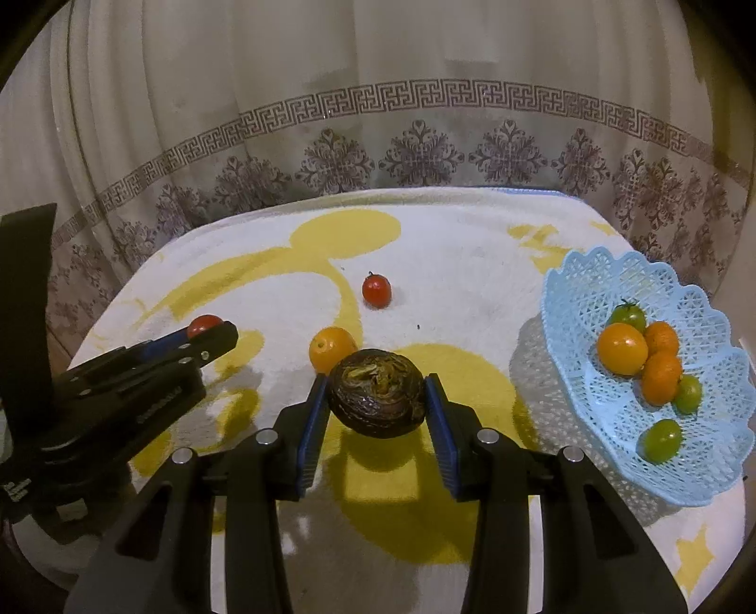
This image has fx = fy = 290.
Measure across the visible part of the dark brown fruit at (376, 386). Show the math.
Actual size ≈ 3.6 cm
Endpoints: (376, 349), (376, 438)
Size in the image = 438 - 349 = 89 px
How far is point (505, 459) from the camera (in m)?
0.066
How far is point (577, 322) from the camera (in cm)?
18.5
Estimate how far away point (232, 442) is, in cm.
18.1
